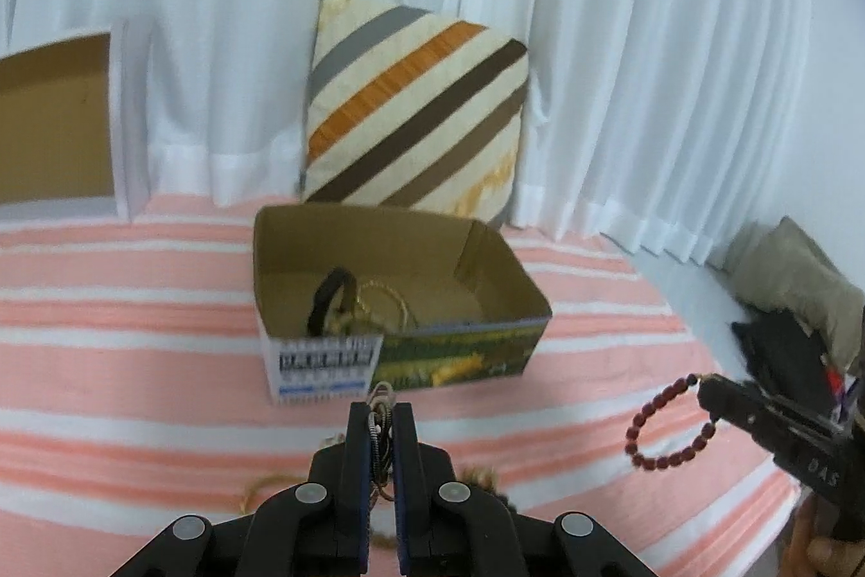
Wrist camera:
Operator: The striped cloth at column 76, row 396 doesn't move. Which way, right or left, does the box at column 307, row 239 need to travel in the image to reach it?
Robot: Left
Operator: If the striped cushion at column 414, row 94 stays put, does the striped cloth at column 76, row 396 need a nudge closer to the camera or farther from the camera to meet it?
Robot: Farther
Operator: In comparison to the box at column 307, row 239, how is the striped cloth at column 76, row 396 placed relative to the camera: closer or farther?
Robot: Closer
